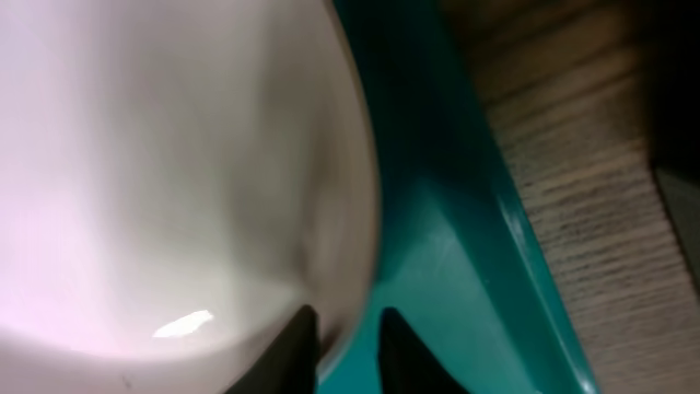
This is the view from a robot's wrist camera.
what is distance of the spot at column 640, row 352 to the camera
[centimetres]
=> about 11.1 centimetres
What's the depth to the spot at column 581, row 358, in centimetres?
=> about 11.4 centimetres
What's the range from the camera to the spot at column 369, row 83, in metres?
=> about 0.087 metres
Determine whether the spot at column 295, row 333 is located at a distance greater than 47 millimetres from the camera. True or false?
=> true
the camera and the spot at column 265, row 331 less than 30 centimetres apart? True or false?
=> true
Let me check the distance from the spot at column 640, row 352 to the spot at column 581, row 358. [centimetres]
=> about 1.7 centimetres
